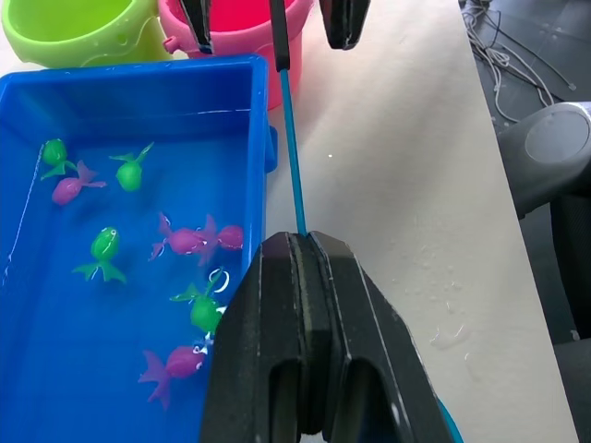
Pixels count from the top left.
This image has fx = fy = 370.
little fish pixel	(101, 247)
